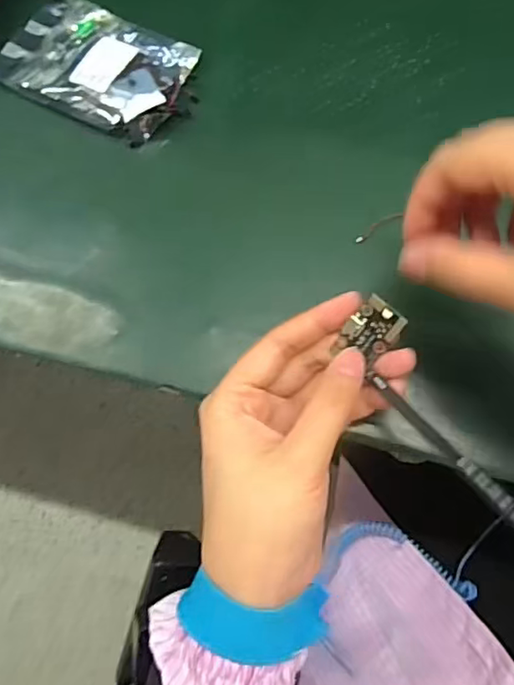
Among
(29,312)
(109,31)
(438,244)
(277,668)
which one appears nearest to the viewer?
(438,244)

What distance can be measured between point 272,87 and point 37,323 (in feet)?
0.674

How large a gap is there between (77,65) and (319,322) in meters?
0.247

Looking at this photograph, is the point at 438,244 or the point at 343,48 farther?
the point at 343,48

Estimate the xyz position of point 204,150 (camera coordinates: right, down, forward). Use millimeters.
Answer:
(-33, -123, 359)

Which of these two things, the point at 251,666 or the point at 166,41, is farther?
the point at 166,41

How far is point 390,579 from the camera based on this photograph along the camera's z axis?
1.457 feet

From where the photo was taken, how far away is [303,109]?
1.177 ft

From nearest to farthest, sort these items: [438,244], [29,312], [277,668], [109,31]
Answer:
[438,244]
[277,668]
[29,312]
[109,31]

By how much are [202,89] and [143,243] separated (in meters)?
0.110

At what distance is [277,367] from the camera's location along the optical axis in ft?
0.898

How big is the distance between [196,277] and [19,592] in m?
0.847

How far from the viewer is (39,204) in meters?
0.359

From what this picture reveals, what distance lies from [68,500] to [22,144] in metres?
0.797

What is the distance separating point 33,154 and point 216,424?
8.67 inches

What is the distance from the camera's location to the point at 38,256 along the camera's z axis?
350mm

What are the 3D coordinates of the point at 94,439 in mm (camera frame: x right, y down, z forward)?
(-279, 161, 1069)

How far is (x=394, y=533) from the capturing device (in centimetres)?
46.3

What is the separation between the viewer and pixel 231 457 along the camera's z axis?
0.838ft

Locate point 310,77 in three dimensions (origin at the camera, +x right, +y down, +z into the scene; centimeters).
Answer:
(3.5, -17.5, 36.1)

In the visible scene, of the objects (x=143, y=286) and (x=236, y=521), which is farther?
(x=143, y=286)

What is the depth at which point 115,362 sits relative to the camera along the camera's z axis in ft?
1.065

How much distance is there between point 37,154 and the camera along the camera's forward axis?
36.3 cm
